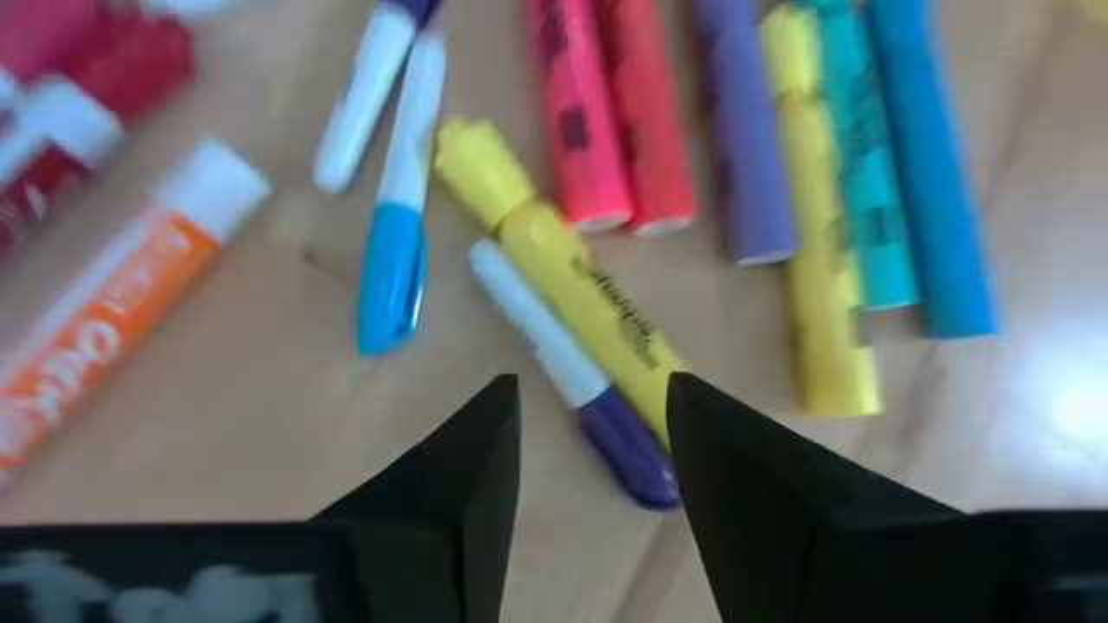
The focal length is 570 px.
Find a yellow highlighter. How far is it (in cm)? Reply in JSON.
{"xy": [478, 170], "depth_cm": 14.7}
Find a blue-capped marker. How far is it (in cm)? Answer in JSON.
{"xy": [393, 270], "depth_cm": 14.0}
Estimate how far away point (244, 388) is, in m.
0.140
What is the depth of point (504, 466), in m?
0.083
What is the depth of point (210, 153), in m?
0.133
